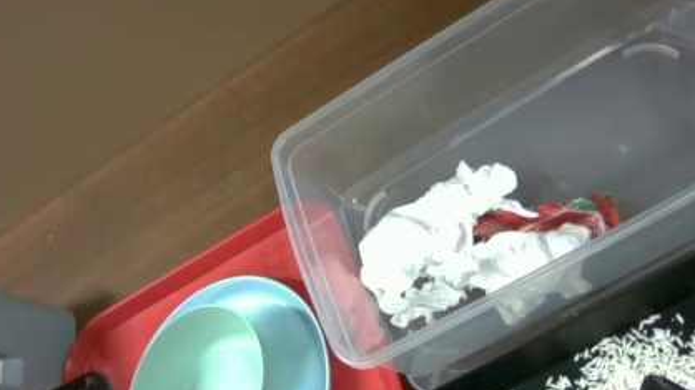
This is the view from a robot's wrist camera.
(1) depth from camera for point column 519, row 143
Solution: It's roughly 16.3 inches from the lens.
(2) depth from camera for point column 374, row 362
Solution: It's roughly 11.1 inches from the lens.
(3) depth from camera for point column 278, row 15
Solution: It's roughly 23.5 inches from the lens.
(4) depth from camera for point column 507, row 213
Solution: It's roughly 14.2 inches from the lens.
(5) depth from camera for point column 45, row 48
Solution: It's roughly 21.4 inches from the lens.
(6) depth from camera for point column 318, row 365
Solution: It's roughly 15.3 inches from the lens.
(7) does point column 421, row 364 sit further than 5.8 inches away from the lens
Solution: Yes.
